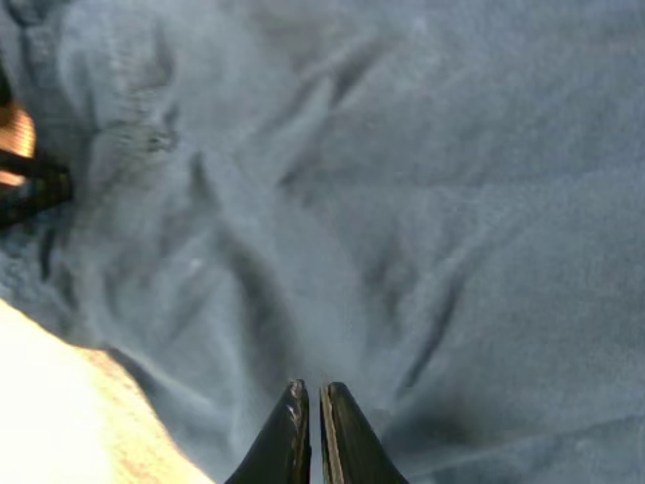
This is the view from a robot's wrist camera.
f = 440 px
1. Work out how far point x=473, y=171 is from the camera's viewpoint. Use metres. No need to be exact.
~0.14 m
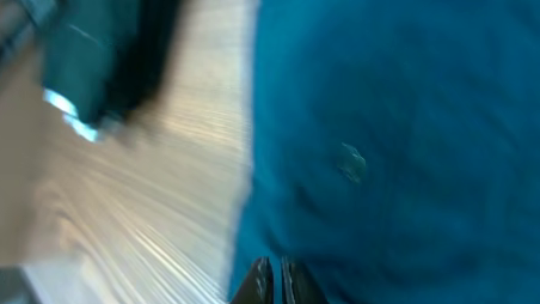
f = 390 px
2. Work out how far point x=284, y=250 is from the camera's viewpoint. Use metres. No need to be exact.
~0.26 m
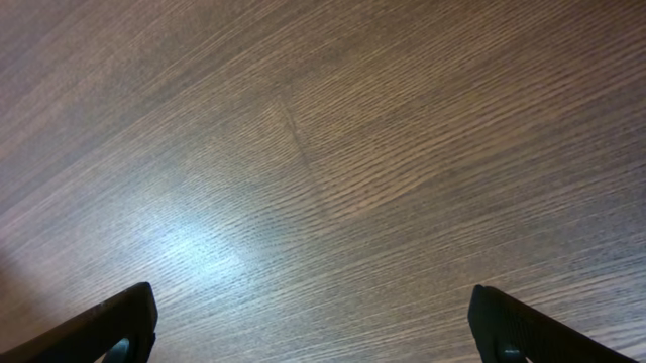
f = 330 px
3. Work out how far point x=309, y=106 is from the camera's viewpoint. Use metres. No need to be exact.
~0.23 m
